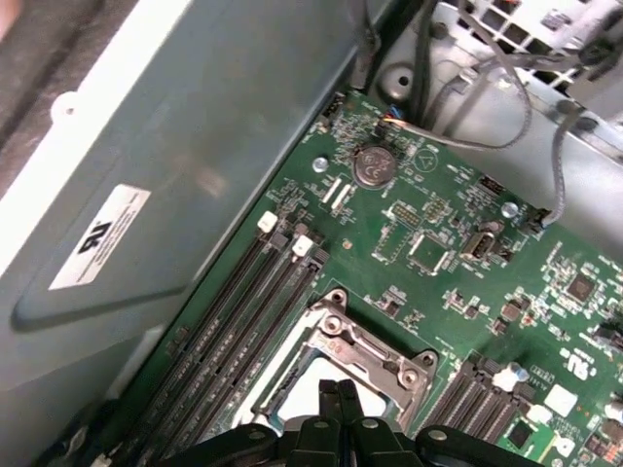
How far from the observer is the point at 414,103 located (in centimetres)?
21.2

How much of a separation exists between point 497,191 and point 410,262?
57mm

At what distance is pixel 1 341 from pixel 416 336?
0.552 feet

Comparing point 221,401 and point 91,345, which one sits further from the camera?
point 221,401

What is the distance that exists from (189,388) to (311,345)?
0.068 metres

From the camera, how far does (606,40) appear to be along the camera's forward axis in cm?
14.2

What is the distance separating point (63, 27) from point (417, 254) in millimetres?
175

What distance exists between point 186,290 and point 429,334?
12.6 cm

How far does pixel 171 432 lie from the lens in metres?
0.197

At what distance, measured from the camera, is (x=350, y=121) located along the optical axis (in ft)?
0.668

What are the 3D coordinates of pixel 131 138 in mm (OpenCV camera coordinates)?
(-38, -21, 81)

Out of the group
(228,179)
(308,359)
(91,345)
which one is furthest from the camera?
(308,359)

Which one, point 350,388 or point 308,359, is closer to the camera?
point 350,388

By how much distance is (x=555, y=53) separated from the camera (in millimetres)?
185

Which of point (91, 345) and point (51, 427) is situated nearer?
point (91, 345)

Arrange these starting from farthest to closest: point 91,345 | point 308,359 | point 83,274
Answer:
1. point 308,359
2. point 91,345
3. point 83,274

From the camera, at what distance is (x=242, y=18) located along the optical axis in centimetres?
9.2

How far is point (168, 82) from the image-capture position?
0.081m

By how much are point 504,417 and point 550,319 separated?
5.5 centimetres

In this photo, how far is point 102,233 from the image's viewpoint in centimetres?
9.4

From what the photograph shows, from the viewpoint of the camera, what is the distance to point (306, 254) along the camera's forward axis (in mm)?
191

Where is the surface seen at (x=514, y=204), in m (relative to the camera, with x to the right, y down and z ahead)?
(0.104, -0.017, 0.196)

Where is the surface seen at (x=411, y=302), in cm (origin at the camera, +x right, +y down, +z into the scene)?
(5.1, 3.3, 19.8)
